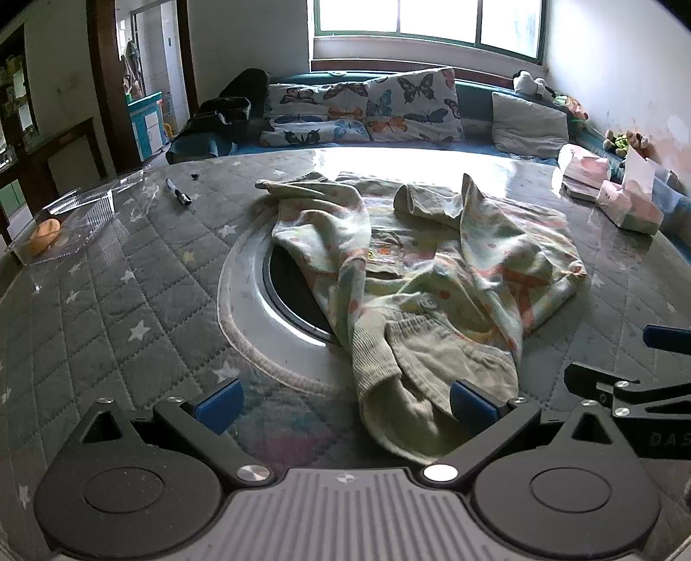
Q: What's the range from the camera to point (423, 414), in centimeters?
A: 17.2
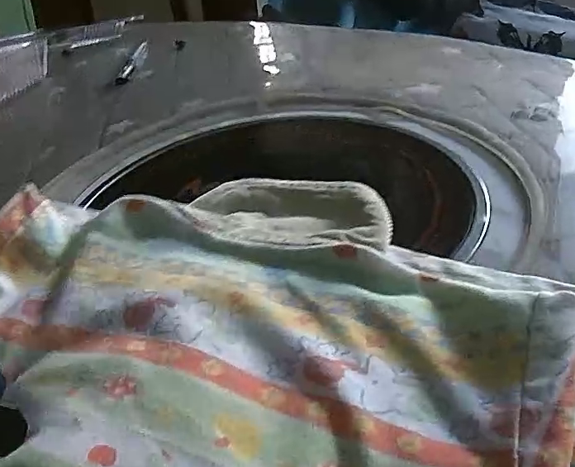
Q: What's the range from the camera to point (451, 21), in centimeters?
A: 171.3
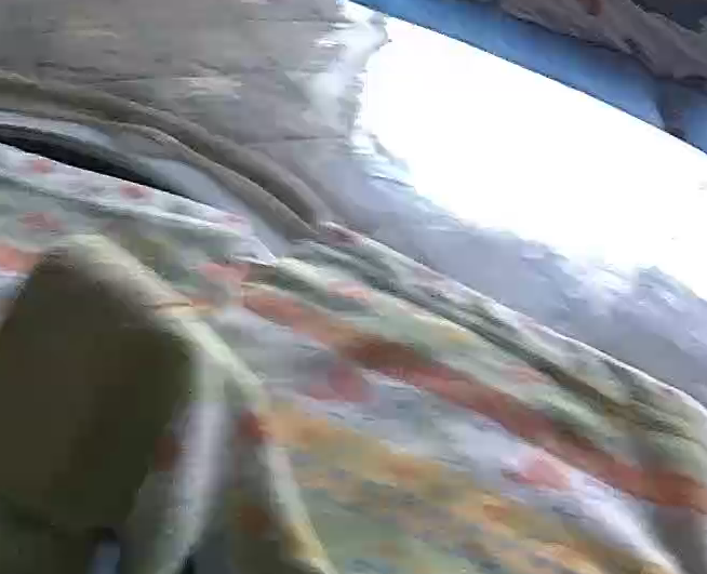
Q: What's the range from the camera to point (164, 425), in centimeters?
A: 14.7
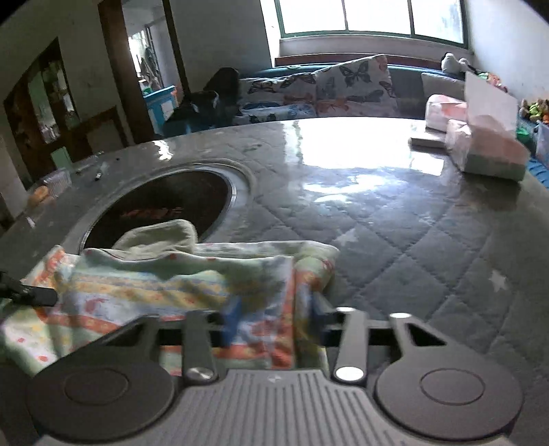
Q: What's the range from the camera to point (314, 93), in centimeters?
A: 156.0
